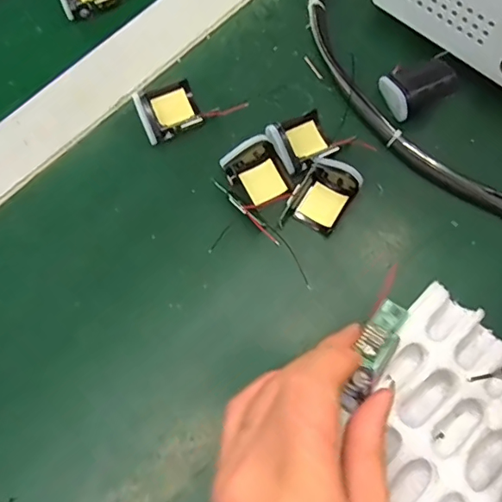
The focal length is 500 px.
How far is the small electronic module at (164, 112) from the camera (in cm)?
34.1
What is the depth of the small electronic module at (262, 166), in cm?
32.9
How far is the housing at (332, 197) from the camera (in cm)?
32.3
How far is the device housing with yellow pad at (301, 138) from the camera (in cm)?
33.5
